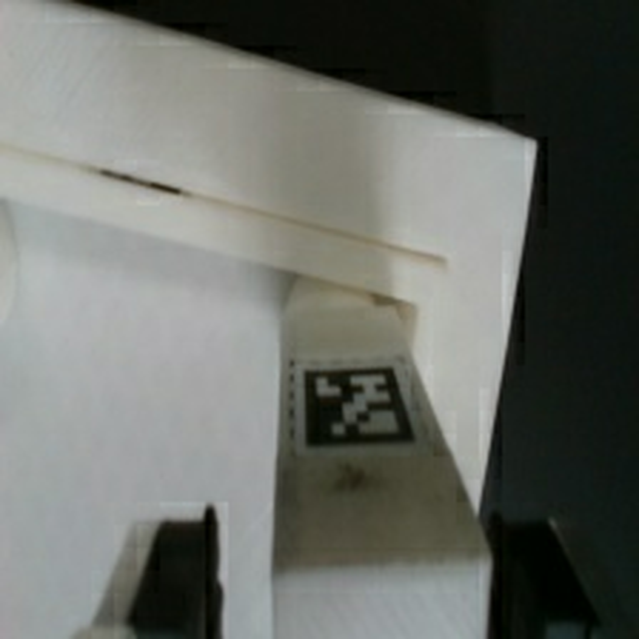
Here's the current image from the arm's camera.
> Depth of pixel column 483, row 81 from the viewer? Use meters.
0.141 m
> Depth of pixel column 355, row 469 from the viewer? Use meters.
0.067 m
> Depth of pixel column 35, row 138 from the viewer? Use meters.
0.110 m
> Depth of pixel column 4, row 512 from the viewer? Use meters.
0.154 m
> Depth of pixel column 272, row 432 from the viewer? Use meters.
0.154 m
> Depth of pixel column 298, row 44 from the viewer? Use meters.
0.136 m
